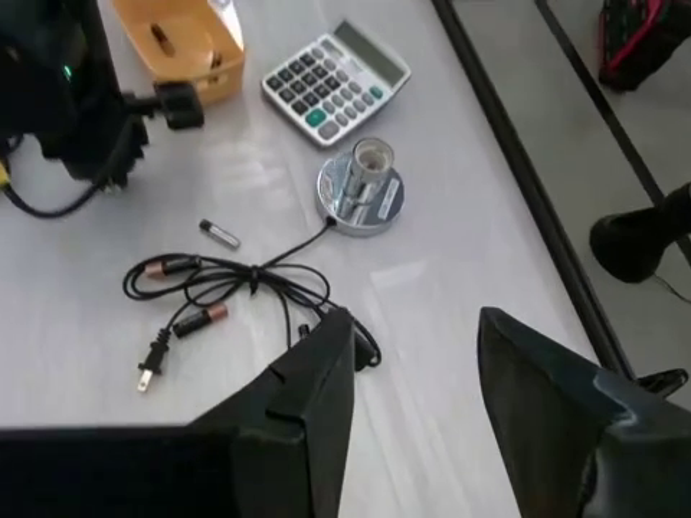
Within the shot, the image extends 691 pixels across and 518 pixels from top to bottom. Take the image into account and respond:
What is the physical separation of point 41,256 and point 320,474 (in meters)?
0.472

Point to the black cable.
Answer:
[244,281]

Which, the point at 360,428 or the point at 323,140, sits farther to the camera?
the point at 323,140

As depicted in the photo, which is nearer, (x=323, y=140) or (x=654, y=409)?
(x=654, y=409)

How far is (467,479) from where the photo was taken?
0.430m

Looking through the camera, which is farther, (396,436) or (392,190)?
(392,190)

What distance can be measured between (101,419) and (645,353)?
1.613 metres

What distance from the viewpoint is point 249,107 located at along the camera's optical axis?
1.822ft

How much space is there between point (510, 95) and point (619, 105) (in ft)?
1.711

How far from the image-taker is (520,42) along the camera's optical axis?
199.3 centimetres

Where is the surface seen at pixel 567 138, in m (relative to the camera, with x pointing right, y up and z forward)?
(0.884, 0.477, 1.809)

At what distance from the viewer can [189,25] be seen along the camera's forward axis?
580 millimetres

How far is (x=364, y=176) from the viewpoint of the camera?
0.461 meters

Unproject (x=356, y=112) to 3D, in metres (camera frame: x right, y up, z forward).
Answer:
(0.014, 0.170, 0.550)

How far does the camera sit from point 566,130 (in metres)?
1.825

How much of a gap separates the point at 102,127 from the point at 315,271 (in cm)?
22.1

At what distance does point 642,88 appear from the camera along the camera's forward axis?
2005 mm

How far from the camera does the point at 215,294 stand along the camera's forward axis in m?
0.462
